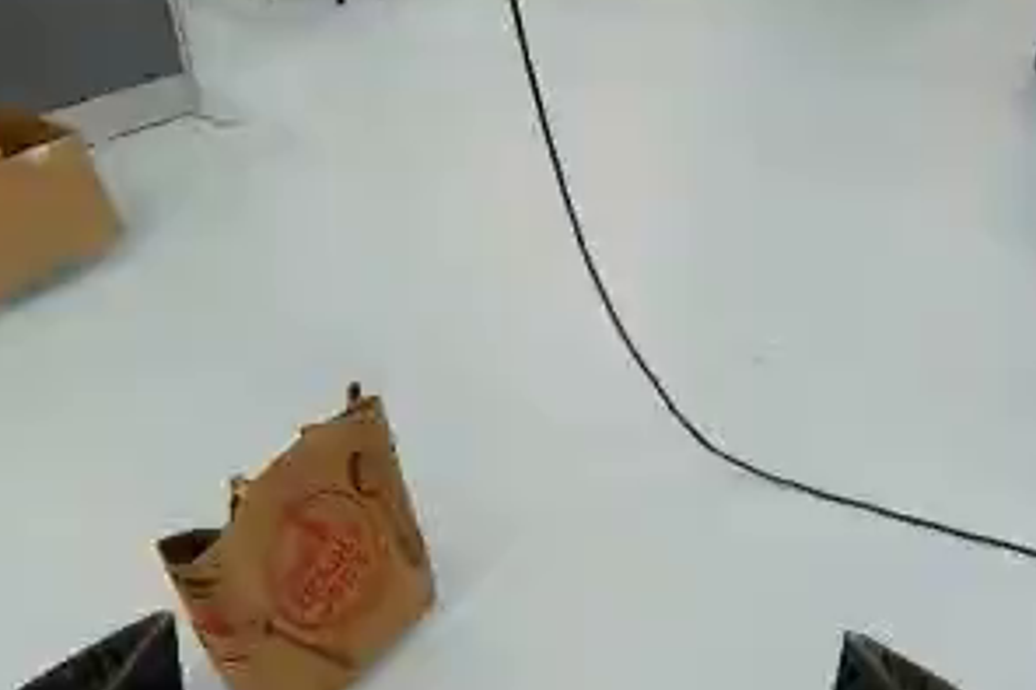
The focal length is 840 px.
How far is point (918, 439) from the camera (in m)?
1.688
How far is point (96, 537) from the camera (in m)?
1.457
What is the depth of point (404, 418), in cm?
173.2
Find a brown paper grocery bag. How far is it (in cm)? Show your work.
Location: (313, 579)
Opposite edges: (210, 652), (407, 495)
Span in pixels = sqrt((407 - 210)^2 + (652 - 495)^2) = 252 px
True span ≈ 35.2 cm
Depth = focal length * true span / span in pixels = 840 * 35.2 / 252 = 117.3 cm
